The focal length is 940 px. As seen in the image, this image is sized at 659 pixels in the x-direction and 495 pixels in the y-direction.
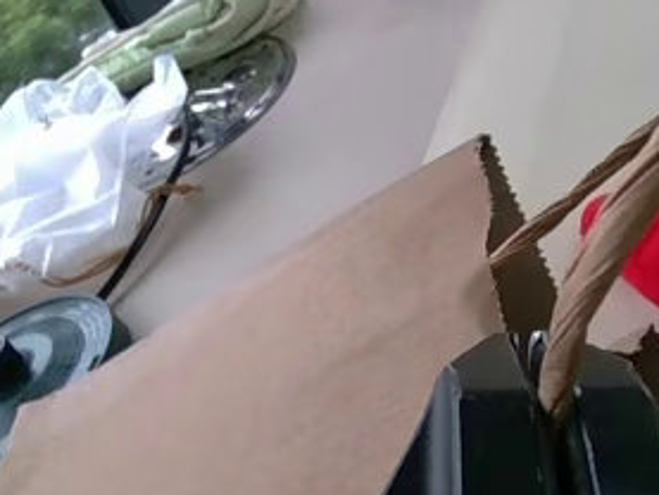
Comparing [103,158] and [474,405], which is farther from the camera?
[103,158]

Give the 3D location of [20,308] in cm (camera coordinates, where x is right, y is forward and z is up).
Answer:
(-17.2, 55.6, -3.6)

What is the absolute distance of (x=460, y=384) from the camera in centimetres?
7.6

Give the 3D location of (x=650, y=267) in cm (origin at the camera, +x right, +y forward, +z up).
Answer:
(10.6, 30.2, -0.7)

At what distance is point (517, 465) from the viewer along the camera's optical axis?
0.221ft

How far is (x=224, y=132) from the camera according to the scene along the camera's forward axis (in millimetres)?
622

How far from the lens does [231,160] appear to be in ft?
1.910

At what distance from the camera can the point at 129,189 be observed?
546mm

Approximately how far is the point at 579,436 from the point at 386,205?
0.124m

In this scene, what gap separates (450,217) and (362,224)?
0.104 feet

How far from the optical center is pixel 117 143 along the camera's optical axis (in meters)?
0.558

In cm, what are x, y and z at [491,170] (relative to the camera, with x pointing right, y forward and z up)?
(3.0, 17.2, 1.4)

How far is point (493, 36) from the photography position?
1.821ft

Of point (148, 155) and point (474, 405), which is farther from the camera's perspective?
point (148, 155)

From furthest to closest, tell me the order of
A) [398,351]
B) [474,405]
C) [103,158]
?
1. [103,158]
2. [398,351]
3. [474,405]

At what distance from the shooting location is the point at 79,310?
1.622 feet

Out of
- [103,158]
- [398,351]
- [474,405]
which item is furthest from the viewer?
[103,158]

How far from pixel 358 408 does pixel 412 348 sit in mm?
13

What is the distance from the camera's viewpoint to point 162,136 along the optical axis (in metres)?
0.583

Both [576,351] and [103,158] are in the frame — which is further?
[103,158]

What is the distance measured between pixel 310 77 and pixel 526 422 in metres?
0.575

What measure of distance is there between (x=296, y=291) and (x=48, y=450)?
94 mm

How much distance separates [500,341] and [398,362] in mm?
66
